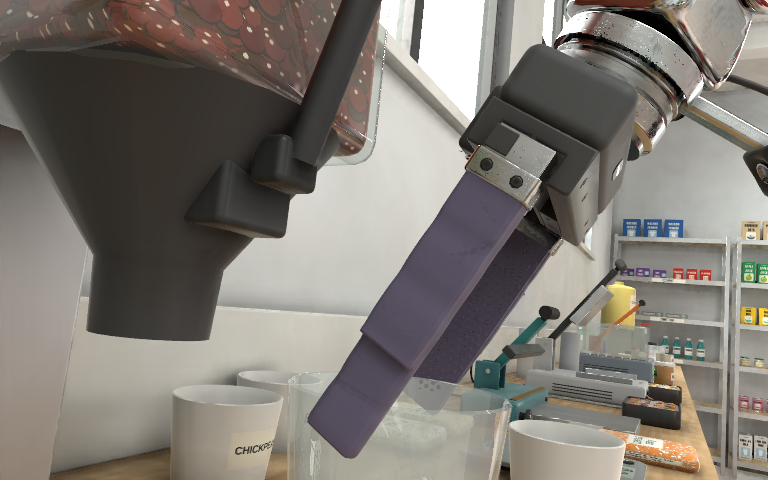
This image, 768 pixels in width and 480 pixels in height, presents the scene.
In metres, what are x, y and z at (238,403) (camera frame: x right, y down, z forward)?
(-0.164, 0.185, 0.611)

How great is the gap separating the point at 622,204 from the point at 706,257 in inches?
34.69

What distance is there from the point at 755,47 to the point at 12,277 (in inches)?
192.57

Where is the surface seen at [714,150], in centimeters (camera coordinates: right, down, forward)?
(309.4, -83.8, 506.6)

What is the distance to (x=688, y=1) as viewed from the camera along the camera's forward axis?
21.8 cm

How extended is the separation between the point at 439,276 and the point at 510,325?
200.2 centimetres

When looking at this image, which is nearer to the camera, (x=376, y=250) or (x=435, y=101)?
(x=376, y=250)

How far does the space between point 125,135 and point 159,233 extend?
38mm

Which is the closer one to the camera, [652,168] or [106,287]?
[106,287]

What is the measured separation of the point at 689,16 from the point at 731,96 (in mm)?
5908

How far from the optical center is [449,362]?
1.058ft

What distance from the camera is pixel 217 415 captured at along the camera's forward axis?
0.508m

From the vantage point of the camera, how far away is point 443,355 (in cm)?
32.4

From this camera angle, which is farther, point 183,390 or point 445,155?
point 445,155

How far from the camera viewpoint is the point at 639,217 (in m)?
5.274

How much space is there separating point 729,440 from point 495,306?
546.3cm

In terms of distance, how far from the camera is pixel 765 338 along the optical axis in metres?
4.660

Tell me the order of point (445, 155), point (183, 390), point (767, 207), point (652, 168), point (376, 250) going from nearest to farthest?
point (183, 390) < point (376, 250) < point (445, 155) < point (767, 207) < point (652, 168)

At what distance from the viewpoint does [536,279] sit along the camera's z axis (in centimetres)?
249.7

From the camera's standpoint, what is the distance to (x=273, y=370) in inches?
31.61

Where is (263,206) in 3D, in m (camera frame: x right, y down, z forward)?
(-0.047, -0.013, 0.212)

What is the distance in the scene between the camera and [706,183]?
5053mm

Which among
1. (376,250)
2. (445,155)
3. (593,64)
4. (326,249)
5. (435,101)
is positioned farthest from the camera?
(445,155)
